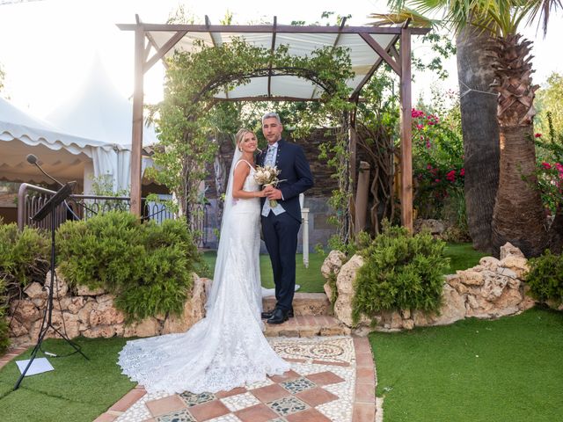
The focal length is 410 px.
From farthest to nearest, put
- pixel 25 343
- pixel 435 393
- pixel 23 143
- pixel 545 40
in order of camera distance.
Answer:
1. pixel 23 143
2. pixel 545 40
3. pixel 25 343
4. pixel 435 393

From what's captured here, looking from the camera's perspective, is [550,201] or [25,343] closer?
[25,343]

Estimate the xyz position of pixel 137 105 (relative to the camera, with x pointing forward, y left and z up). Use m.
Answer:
(4.93, 1.73, 1.28)

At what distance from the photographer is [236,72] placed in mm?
5648

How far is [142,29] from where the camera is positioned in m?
4.86

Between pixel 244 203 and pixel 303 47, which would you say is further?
pixel 303 47

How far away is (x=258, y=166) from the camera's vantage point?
412cm

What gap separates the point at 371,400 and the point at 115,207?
565cm

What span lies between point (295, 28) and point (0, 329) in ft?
14.1

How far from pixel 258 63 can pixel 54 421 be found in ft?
15.6

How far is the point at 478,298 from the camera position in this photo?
4332mm

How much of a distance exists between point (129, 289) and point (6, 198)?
50.3 feet

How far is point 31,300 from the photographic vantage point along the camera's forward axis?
3.97 metres

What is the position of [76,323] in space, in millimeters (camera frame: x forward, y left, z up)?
(3982, 1992, -1092)

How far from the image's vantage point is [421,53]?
11039 millimetres

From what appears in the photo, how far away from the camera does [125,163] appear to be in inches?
318

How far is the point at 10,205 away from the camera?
1316 centimetres

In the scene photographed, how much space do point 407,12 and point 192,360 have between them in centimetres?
530

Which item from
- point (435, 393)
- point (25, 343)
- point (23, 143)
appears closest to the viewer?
point (435, 393)

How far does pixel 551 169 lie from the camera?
5336 millimetres

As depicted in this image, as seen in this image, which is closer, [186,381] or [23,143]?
[186,381]

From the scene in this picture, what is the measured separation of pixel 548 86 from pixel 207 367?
2548 centimetres

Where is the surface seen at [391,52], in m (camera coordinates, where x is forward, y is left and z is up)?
(5.45, -1.47, 2.11)
